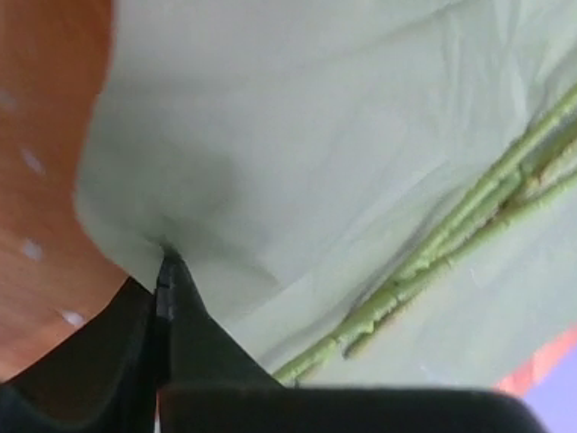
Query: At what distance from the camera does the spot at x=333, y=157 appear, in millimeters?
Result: about 170 mm
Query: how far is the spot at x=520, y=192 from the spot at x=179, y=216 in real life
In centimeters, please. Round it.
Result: about 16 cm
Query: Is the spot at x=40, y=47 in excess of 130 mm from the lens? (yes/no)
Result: no
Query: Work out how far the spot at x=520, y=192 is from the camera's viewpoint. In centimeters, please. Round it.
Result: about 27 cm
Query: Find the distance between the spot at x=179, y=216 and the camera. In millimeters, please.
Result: about 149 mm
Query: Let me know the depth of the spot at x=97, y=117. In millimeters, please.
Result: about 116 mm
